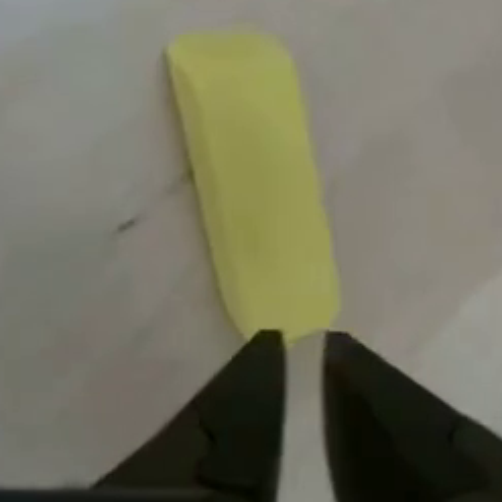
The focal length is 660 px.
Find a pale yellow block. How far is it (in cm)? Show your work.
Location: (234, 76)
Opposite edges: (224, 34), (294, 337)
Span in the image = sqrt((294 - 224)^2 + (337 - 34)^2) = 311 px
True span: about 6.1 cm
Depth = focal length * true span / span in the image = 660 * 6.1 / 311 = 12.9 cm
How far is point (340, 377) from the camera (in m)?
0.088
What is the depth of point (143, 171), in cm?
12.1
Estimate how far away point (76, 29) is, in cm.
11.3
